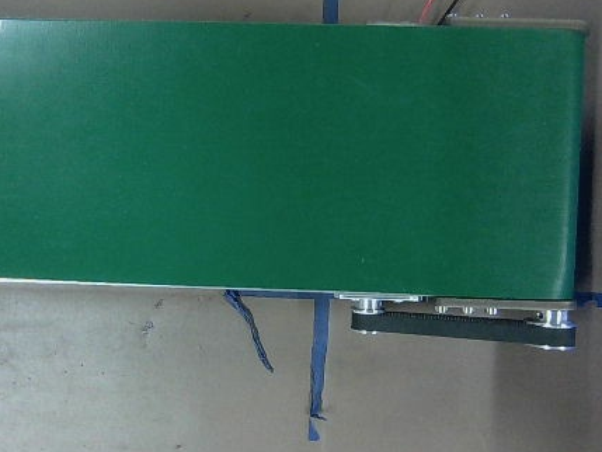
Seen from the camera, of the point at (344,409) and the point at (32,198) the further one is the point at (344,409).
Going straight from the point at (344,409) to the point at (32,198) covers 24.5 centimetres.
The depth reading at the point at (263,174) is 37.0 centimetres.
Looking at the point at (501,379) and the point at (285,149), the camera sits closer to the point at (285,149).
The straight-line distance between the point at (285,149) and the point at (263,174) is 1.9 centimetres.
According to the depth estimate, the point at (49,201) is 36.5 centimetres from the camera.
